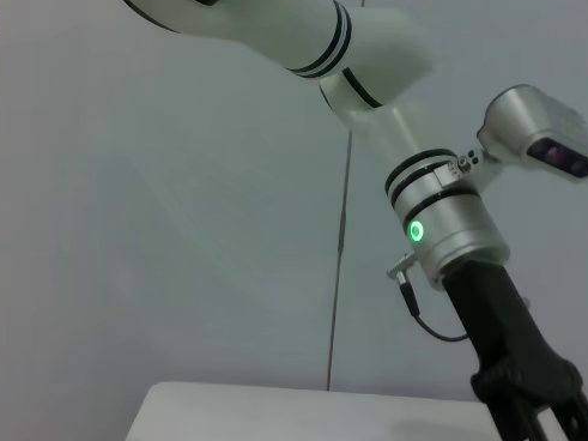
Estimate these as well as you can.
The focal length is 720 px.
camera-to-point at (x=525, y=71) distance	74.5 cm
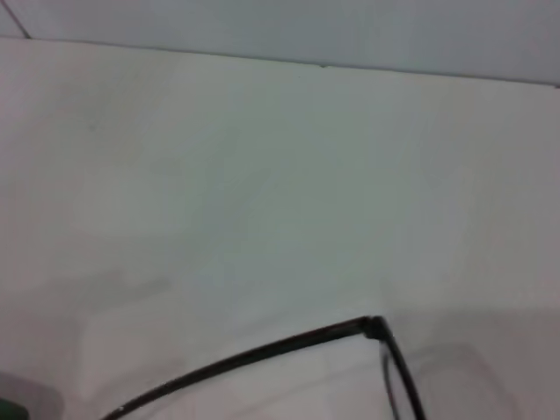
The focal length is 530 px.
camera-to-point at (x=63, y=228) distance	33.0 cm
